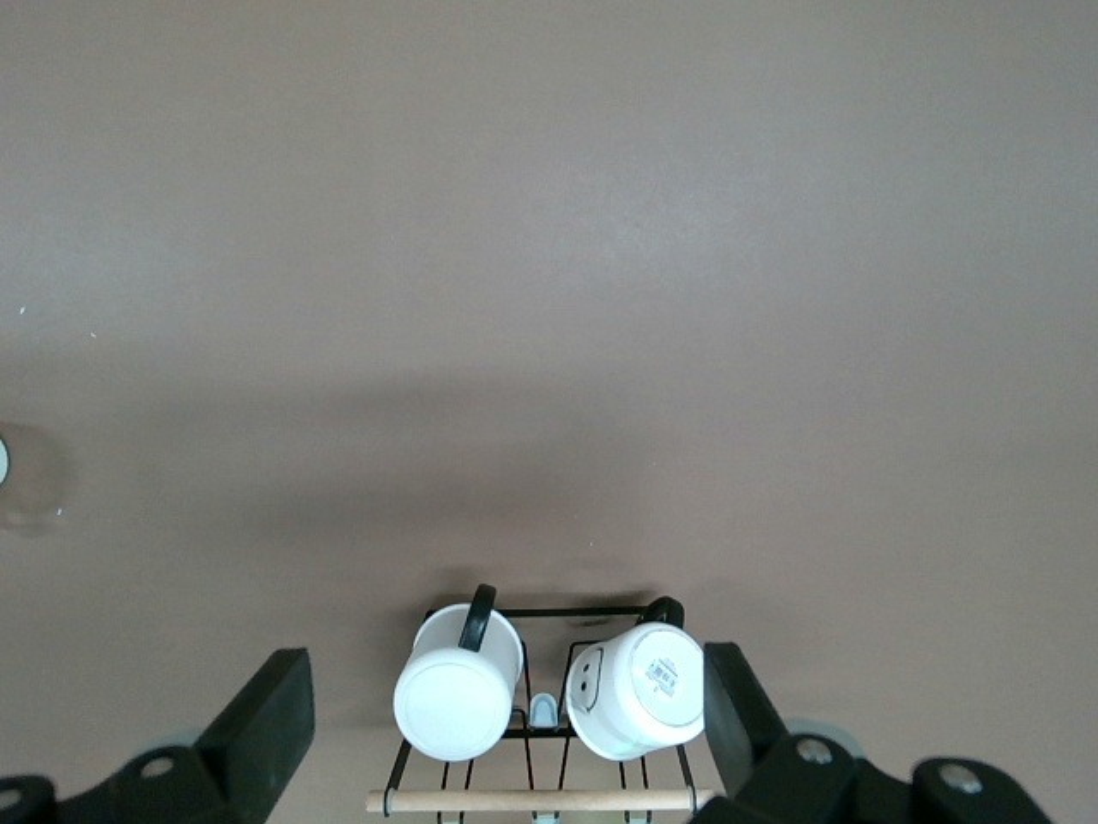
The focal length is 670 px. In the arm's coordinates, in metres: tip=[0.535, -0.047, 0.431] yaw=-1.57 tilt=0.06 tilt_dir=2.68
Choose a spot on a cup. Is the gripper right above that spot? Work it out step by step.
Cup: at (455, 685)
Spot straight below the gripper: (548, 400)
Error right in the image ≈ -0.067 m
Error up in the image ≈ -0.187 m
Image right, in the arm's axes = (cos(yaw), sin(yaw)) = (cos(-1.57), sin(-1.57)) = (0.001, -1.000)
Image up, in the arm's axes = (-sin(yaw), cos(yaw)) = (1.000, 0.001)
Move = error right × image right + error up × image up = -0.067 × (0.001, -1.000) + (-0.187) × (1.000, 0.001) = (-0.187, 0.067) m
Goal = tip + move = (0.535, -0.047) + (-0.187, 0.067) = (0.348, 0.020) m
Length of the move = √((-0.187)² + 0.067²) = 0.199 m
Lined up (within 0.02 m)? 0.199 ≥ 0.02, so no
